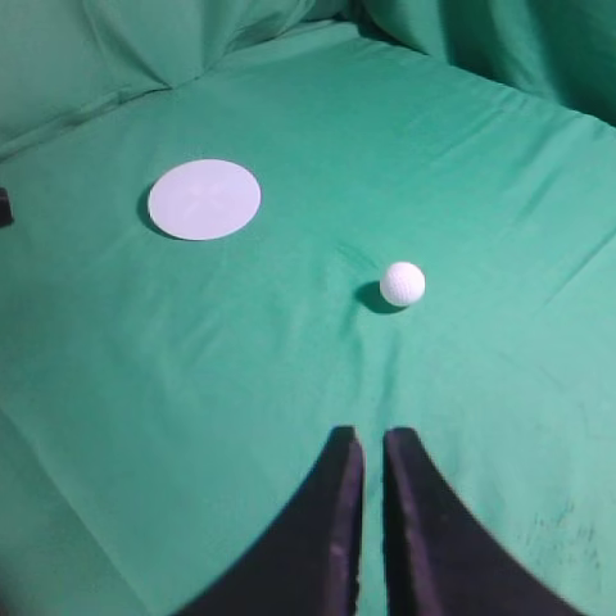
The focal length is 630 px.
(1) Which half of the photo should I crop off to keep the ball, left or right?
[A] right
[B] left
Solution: [B]
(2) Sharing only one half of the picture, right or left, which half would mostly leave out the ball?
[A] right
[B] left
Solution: [B]
